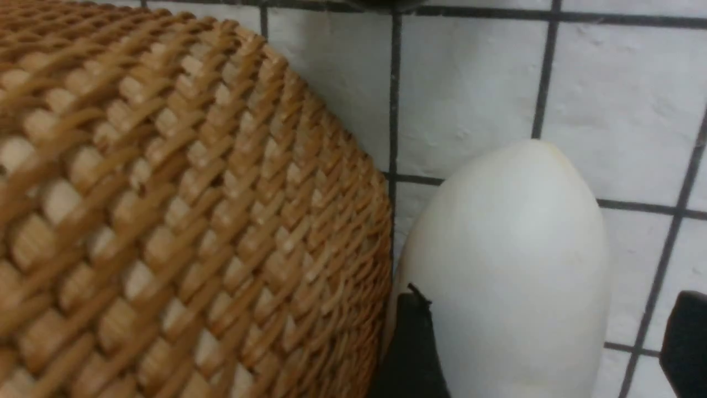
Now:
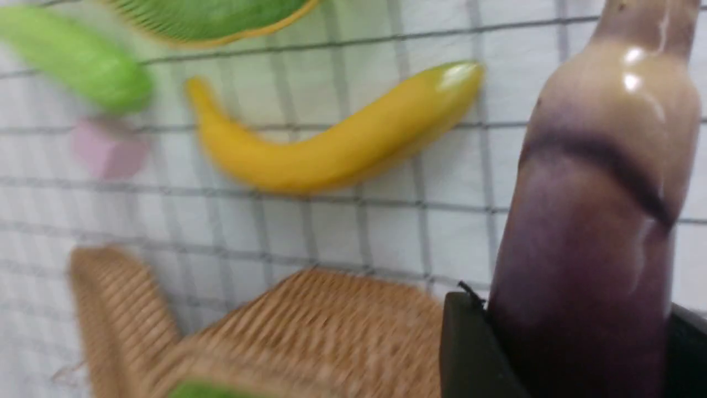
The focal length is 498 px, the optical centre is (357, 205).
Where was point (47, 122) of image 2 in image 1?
out of view
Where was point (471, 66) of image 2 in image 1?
out of view
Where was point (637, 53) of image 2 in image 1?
moved
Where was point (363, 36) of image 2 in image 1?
out of view
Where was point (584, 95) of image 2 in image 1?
moved
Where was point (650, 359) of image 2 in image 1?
on the gripper
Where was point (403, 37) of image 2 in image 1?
out of view
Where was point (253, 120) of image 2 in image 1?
out of view
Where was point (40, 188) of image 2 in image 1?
out of view
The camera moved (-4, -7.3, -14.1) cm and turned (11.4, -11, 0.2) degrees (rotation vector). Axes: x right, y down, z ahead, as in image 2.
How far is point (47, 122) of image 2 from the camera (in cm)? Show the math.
In image 1: out of view, so can't triangulate
Depth by eye ≈ 41.5 cm
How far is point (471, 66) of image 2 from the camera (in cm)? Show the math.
In image 1: out of view, so can't triangulate
Depth by eye ≈ 23.1 cm
